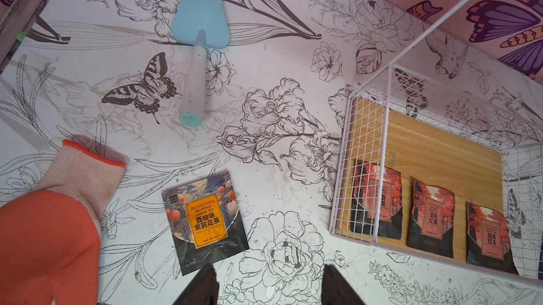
If the orange glove and the blue trowel traded places, would the orange glove then be on the left or right of the blue trowel in the photo?
Answer: Right.
If someone blew on the orange glove from the side facing away from the middle of the photo, which way would it drift in the image, left or right?
Answer: Right.
Were the photo printed and hung upside down on a wall, which of the orange glove or the blue trowel would be seen nearer the ceiling?
Answer: The orange glove.
Reading the picture downward from its upper edge, which comes last, the orange glove or the blue trowel?
Answer: The orange glove.
